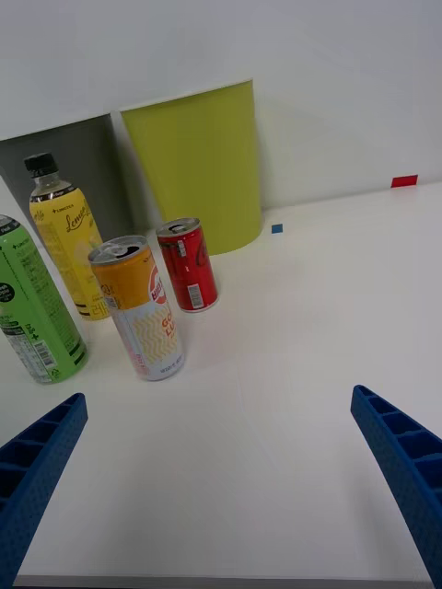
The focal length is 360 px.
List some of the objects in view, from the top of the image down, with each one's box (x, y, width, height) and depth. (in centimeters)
dark gray bin: [0, 114, 134, 127]; 52.1 cm
yellow bottle: [25, 153, 83, 167]; 40.7 cm
red tape piece: [390, 175, 28, 13]; 66.2 cm
green bottle: [0, 215, 87, 169]; 34.3 cm
red soda can: [157, 218, 60, 94]; 39.4 cm
blue tape piece: [272, 224, 11, 10]; 61.6 cm
orange and white can: [88, 236, 96, 144]; 29.0 cm

